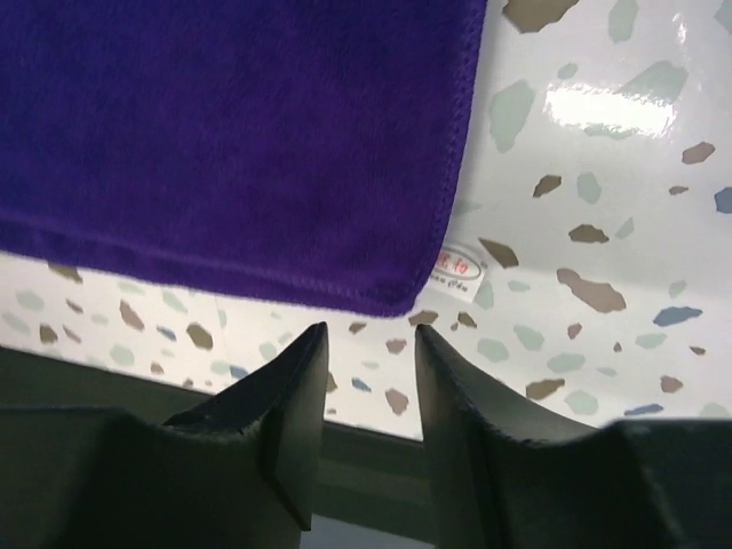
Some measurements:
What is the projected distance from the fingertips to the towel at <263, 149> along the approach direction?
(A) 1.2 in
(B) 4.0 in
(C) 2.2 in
C
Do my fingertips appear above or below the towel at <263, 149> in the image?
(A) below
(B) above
A
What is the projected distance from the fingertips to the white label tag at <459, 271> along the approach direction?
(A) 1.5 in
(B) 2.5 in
A
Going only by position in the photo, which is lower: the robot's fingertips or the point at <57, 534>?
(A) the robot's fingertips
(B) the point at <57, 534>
B
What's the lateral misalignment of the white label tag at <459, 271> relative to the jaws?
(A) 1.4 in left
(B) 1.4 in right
B
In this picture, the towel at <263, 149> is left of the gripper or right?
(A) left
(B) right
A
